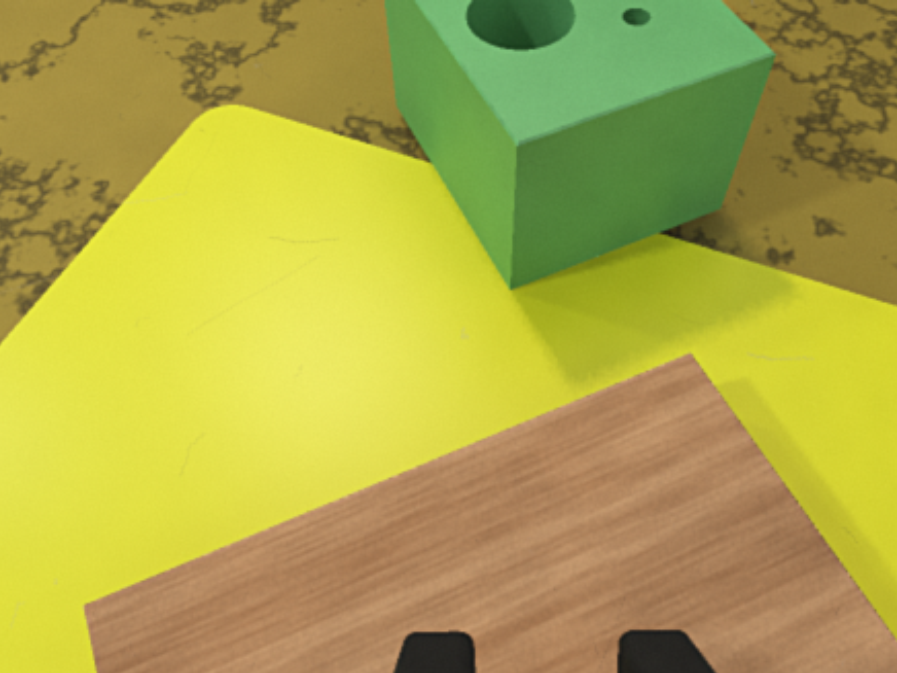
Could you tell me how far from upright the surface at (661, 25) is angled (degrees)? 88
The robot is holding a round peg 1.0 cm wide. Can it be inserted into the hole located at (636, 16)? Nope
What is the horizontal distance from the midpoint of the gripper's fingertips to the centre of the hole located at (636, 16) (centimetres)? 14.1
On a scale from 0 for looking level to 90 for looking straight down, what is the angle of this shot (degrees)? 56
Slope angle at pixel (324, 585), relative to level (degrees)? 0
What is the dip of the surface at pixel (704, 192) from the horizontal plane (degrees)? 90
